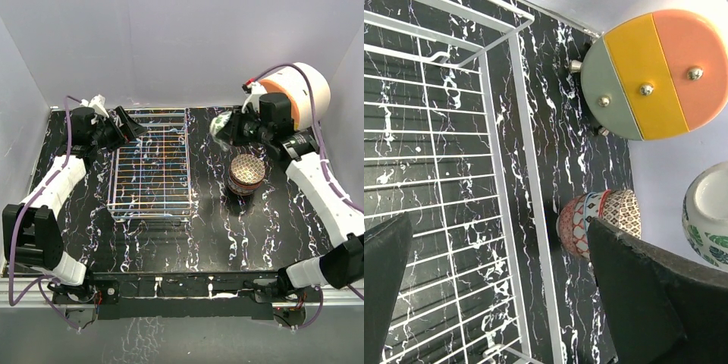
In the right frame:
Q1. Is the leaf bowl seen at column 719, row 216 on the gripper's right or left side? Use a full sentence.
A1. Relative to the end effector, the leaf bowl seen at column 719, row 216 falls on the right.

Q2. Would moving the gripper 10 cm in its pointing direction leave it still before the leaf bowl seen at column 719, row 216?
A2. Nope.

